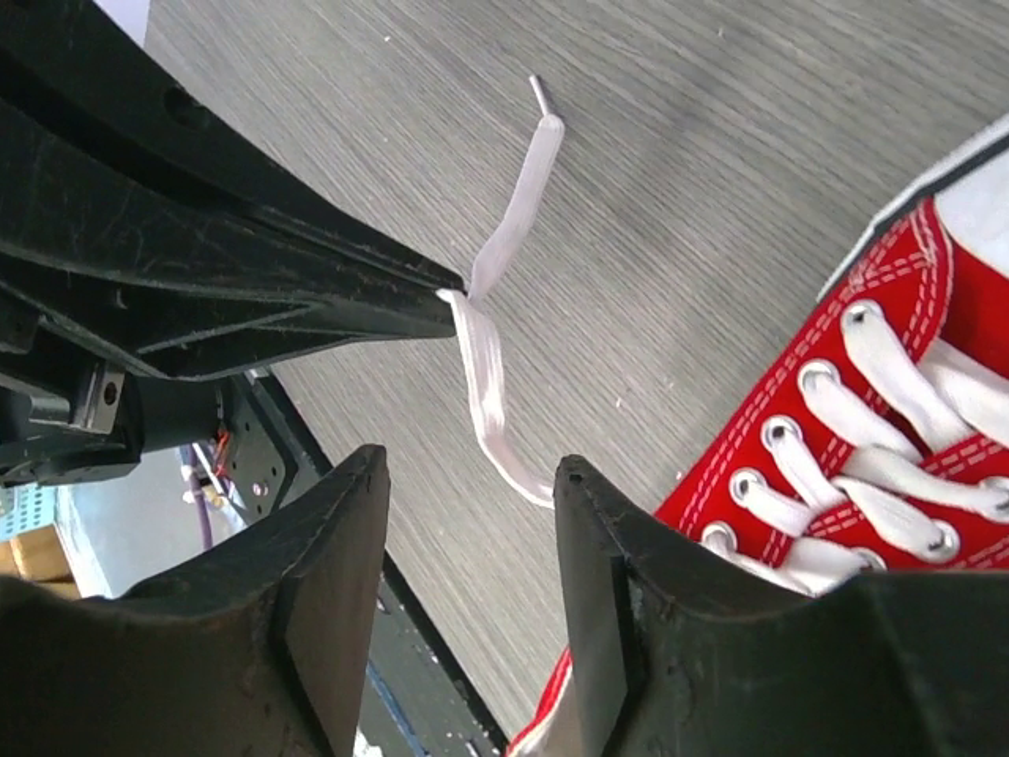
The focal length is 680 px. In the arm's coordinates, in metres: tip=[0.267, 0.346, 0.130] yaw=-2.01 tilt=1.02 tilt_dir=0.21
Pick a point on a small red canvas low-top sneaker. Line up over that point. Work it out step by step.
Small red canvas low-top sneaker: pixel (932, 442)
Where the gripper would land: (713, 398)
Error right in the image ≈ 0.072 m
Error up in the image ≈ 0.004 m
Image right, in the arm's axes = (cos(yaw), sin(yaw)) = (cos(-2.01), sin(-2.01)) = (-0.425, -0.905)
Image up, in the arm's axes = (-sin(yaw), cos(yaw)) = (0.905, -0.425)
Move = error right × image right + error up × image up = 0.072 × (-0.425, -0.905) + 0.004 × (0.905, -0.425) = (-0.027, -0.067) m
Target = tip + move = (0.267, 0.346) + (-0.027, -0.067) = (0.240, 0.279) m
Distance to move = √((-0.027)² + (-0.067)²) = 0.072 m
Lined up to begin with (within 0.02 m)? 0.072 ≥ 0.02, so no
